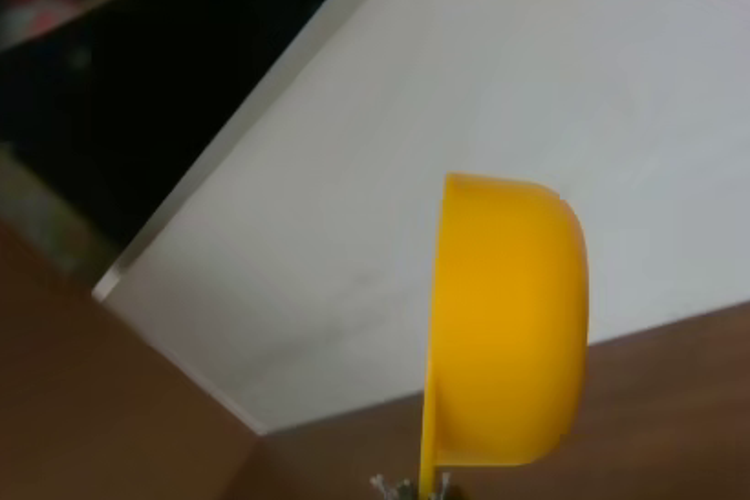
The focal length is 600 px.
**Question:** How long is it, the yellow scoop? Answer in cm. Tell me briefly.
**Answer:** Roughly 5.0 cm at its longest.

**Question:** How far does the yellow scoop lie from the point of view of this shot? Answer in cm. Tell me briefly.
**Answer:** The depth is 9.4 cm.

